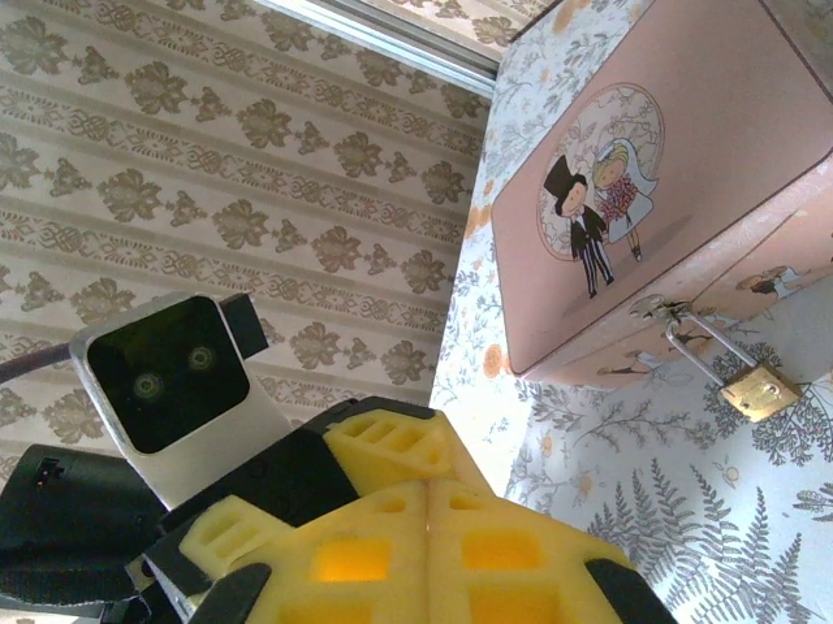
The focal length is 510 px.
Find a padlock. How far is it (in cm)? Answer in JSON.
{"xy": [759, 390], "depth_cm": 27.0}
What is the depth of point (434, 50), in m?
0.740
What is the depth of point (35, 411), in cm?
58.5
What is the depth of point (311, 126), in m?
0.713
